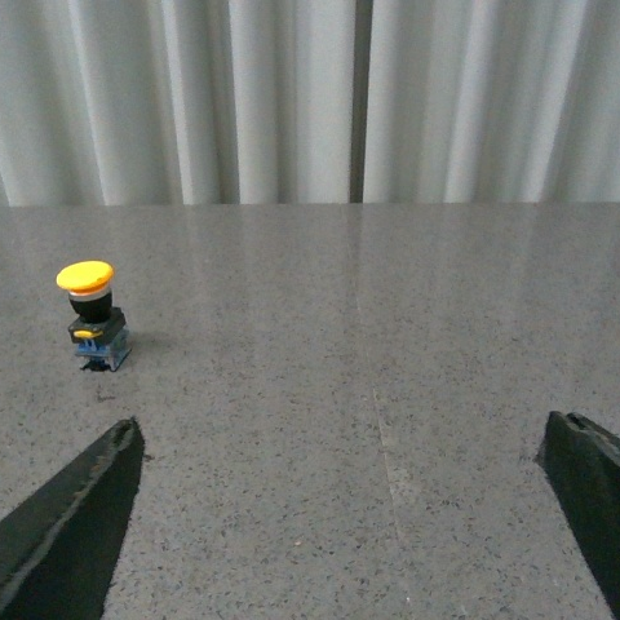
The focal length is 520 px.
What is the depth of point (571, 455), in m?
0.092
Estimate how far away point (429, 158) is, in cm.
72.7
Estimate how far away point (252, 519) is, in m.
0.270
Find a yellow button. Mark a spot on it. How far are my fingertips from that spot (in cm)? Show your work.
Where the fingertips would meet: at (326, 431), depth ~ 10.0 cm
Yellow button: at (83, 278), depth ~ 35.5 cm
Forward = object depth - fingertip depth = 35.5 - 10.0 = 25.5 cm
Right of the fingertips ~ -14.8 cm
Down from the fingertips ~ -4.9 cm
Distance = sqrt(forward**2 + right**2 + down**2) = sqrt(25.5**2 + (-14.8)**2 + (-4.9)**2) = 29.9 cm
